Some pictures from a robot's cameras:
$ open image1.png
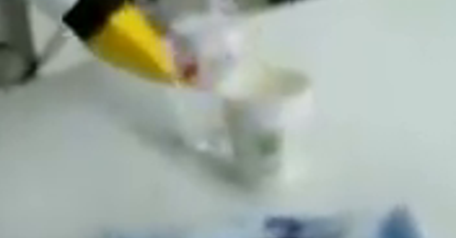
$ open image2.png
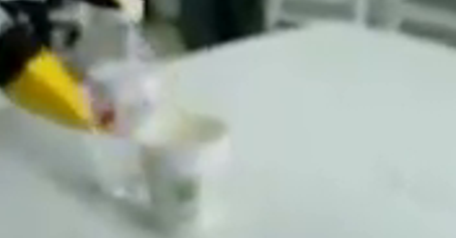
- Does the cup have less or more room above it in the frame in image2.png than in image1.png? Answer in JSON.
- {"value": "more"}
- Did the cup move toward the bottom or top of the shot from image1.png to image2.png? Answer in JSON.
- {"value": "bottom"}
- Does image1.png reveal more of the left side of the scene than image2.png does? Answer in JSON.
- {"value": "yes"}
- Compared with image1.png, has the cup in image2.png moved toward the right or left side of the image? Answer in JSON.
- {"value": "left"}
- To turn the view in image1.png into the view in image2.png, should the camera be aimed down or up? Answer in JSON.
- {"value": "up"}
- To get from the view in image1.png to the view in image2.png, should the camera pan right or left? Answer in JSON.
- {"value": "right"}
